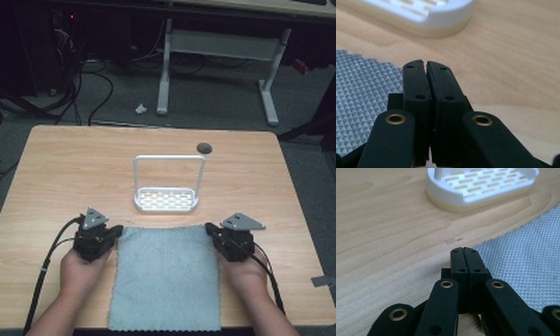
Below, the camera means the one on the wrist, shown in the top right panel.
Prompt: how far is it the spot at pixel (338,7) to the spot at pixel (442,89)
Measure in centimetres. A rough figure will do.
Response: Around 15 centimetres.

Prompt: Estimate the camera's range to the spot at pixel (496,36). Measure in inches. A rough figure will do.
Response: 7 inches from the camera.

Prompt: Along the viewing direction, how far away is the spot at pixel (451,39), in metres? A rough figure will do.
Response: It's 0.18 metres away.

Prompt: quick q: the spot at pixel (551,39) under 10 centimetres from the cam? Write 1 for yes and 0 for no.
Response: 0

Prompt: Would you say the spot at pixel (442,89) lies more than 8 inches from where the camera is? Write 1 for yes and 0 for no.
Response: 0

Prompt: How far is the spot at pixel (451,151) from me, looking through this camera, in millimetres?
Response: Approximately 83 millimetres.

